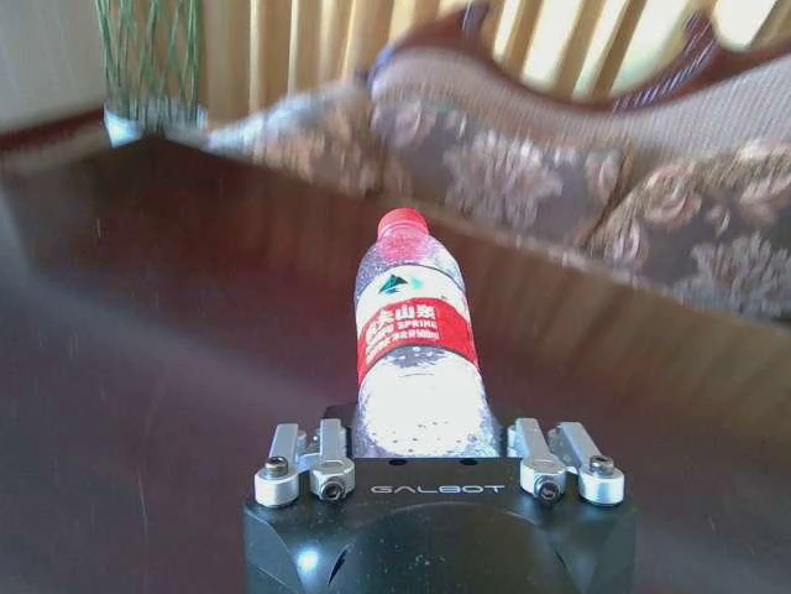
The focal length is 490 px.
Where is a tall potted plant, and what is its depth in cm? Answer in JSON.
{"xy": [152, 37], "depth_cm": 156.8}
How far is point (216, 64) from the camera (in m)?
2.27
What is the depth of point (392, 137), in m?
1.31
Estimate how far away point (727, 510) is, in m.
0.25
